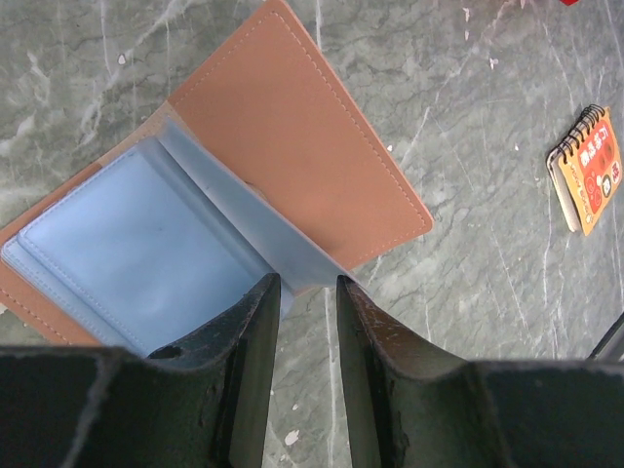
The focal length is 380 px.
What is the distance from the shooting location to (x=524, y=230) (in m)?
0.303

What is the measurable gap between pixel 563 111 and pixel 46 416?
41.5 cm

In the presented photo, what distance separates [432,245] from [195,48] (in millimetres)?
178

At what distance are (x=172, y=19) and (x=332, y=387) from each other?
19.9 centimetres

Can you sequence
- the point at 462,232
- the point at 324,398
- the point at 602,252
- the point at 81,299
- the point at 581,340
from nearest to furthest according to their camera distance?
the point at 81,299 < the point at 324,398 < the point at 462,232 < the point at 581,340 < the point at 602,252

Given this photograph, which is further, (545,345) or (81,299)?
(545,345)

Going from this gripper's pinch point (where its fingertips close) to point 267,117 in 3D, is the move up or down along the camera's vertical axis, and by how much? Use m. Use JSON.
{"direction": "up", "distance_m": 0.063}

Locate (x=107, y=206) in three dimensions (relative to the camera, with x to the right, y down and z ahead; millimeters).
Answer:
(-76, -11, 142)

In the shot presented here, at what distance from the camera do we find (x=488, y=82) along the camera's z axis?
284 millimetres

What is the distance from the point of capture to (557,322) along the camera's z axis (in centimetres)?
32.7

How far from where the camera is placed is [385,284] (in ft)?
0.751

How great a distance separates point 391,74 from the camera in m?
0.235

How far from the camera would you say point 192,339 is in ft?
0.280

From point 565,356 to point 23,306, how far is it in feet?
1.286

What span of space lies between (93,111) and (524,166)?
0.987 ft

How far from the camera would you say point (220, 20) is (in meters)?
0.181

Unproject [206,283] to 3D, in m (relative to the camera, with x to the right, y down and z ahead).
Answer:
(-0.044, 0.020, 0.161)

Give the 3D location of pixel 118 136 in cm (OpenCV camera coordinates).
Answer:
(-8.0, -4.1, 15.8)

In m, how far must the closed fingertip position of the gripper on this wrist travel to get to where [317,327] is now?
0.063

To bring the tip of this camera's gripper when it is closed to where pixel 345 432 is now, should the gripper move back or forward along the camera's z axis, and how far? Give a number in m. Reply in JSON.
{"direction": "forward", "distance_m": 0.063}

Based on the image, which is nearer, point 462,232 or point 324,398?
point 324,398

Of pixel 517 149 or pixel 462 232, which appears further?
pixel 517 149

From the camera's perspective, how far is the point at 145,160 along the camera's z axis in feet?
0.490

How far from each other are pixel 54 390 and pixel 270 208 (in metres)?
0.125

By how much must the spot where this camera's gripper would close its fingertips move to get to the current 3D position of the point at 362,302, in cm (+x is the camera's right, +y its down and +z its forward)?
(1.4, 0.1, -3.8)

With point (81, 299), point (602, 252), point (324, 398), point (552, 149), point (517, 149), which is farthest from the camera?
point (602, 252)

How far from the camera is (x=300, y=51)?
13.2 cm
